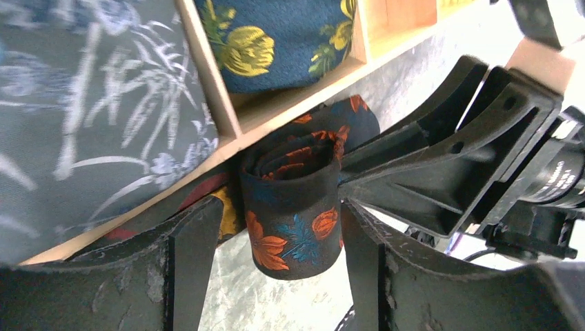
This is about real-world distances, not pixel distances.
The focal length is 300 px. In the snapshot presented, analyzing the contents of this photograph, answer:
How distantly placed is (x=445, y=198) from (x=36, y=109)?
0.200m

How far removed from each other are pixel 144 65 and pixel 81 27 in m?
0.019

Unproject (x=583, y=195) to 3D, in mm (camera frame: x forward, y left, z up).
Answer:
(186, -184, -18)

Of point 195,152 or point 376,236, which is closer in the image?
point 376,236

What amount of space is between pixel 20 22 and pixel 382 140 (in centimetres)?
19.6

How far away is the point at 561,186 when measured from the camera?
180 millimetres

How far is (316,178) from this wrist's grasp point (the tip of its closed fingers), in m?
0.024

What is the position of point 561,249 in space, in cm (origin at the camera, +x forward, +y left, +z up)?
(34.7, -31.8, -9.7)

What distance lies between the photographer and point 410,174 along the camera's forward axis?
0.609 feet

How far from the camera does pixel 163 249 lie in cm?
8.3

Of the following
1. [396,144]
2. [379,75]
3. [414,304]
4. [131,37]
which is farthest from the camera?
[379,75]

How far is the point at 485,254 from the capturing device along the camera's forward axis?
0.410 meters

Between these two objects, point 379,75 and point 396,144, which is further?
point 379,75

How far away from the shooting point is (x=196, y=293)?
11.2cm

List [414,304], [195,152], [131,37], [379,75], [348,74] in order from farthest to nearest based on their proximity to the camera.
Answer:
[379,75]
[348,74]
[195,152]
[131,37]
[414,304]

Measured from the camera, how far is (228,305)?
0.701ft

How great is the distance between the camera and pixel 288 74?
14.2 centimetres

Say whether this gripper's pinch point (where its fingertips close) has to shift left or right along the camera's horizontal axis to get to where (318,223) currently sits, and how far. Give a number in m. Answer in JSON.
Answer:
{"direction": "right", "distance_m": 0.021}

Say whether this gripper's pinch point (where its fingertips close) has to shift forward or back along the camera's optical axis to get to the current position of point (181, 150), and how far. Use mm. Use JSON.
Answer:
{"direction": "back", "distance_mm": 37}

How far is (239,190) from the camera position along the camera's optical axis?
19.7 cm

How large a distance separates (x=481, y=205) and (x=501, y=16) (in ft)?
1.632

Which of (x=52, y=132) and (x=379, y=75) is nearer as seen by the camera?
(x=52, y=132)

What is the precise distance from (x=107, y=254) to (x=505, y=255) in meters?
0.460

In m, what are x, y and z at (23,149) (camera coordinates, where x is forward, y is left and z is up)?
(0.076, 0.069, 0.005)

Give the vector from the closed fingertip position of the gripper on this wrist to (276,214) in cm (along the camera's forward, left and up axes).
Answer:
(1.0, 0.2, -0.7)

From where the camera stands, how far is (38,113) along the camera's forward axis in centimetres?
7.6

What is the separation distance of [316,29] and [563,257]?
40.8 cm
